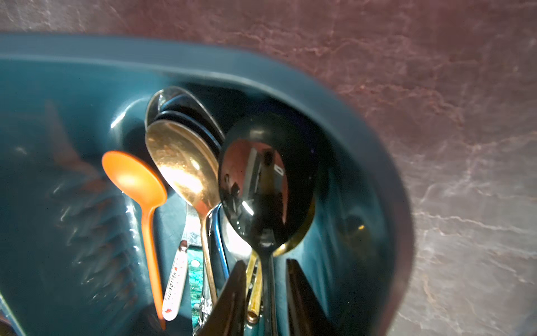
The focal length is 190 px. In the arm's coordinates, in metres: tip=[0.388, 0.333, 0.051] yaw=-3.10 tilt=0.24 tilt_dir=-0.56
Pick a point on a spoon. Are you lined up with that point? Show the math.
Spoon: pixel (183, 158)
Spot straight below the gripper: (276, 228)
Gap right in the picture ≈ -0.040 m
Gap up in the picture ≈ 0.054 m
Picture right, in the arm's axes = (cos(yaw), sin(yaw)) = (cos(-3.10), sin(-3.10)) = (-0.999, -0.042)
Picture up, in the arm's axes = (-sin(yaw), cos(yaw)) = (0.042, -0.999)
Move = gap right × picture right + gap up × picture up = -0.040 × (-0.999, -0.042) + 0.054 × (0.042, -0.999) = (0.042, -0.052) m
Target = tip + move = (0.388, 0.333) + (0.042, -0.052) = (0.430, 0.281) m
Distance to move = √(0.042² + (-0.052)²) = 0.067 m
Lined up (within 0.02 m)? 0.067 ≥ 0.02, so no
